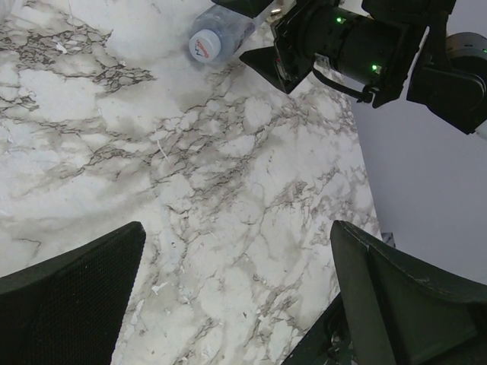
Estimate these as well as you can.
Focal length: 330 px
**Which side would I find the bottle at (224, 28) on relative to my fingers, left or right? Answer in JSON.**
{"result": "left"}

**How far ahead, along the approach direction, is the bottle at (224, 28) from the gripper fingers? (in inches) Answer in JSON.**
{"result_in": 11.3}

